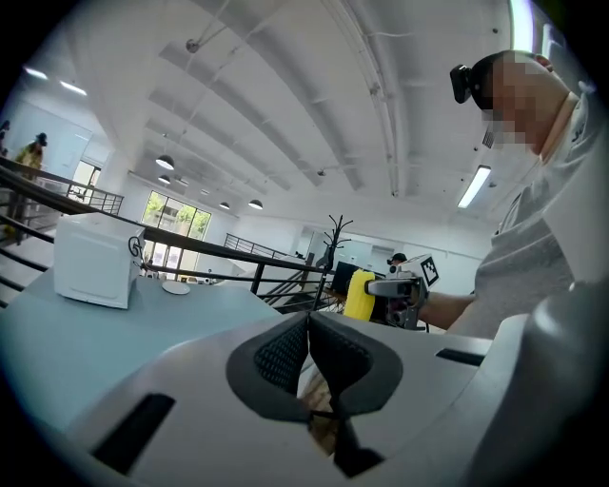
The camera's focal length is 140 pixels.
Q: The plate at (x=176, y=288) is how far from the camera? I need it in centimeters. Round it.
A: 58
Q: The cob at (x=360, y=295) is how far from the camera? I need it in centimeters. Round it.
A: 24
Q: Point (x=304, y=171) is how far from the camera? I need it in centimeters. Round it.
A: 396
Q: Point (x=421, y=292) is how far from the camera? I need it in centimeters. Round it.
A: 22
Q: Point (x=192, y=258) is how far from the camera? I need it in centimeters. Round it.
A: 638
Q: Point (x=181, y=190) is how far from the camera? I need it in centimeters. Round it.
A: 500
